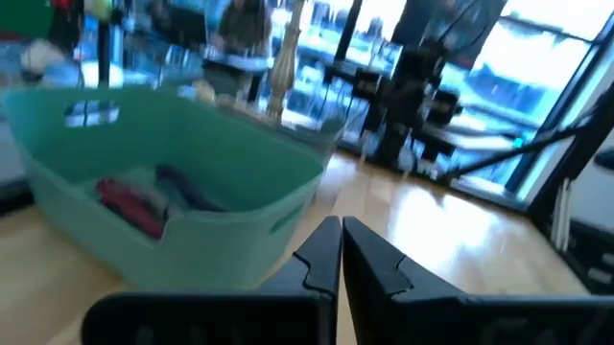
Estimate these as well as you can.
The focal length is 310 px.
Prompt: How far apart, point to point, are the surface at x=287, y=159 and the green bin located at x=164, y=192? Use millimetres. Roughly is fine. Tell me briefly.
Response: 172 millimetres or so.

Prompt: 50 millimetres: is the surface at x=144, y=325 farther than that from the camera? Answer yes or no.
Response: no

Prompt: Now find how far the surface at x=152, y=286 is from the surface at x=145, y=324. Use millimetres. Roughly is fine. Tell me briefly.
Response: About 251 millimetres.

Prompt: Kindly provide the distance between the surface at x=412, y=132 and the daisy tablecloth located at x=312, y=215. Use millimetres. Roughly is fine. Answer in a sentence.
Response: I can't see the daisy tablecloth here.

